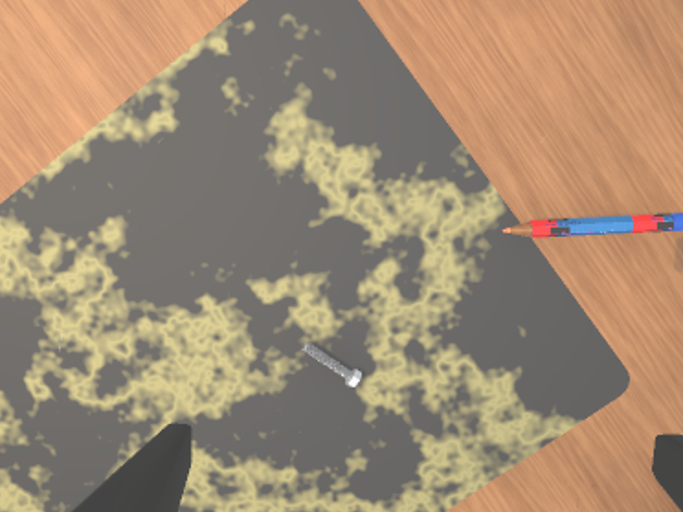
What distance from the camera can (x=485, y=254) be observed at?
0.41 meters

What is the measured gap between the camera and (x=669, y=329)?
423 mm

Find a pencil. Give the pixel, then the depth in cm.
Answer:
(603,224), 39.7 cm

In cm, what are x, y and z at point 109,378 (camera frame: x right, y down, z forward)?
(-13.4, 7.1, 41.5)

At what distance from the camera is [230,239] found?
39.8 cm

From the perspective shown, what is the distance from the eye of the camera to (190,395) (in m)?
0.42

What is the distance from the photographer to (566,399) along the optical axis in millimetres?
431

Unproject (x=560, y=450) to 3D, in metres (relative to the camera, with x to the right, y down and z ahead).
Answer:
(0.127, 0.113, 0.439)

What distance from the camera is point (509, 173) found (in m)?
0.40

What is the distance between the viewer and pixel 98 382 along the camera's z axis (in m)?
0.41

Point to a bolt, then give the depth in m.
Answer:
[335, 366], 0.412 m

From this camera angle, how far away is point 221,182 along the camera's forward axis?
1.282 feet
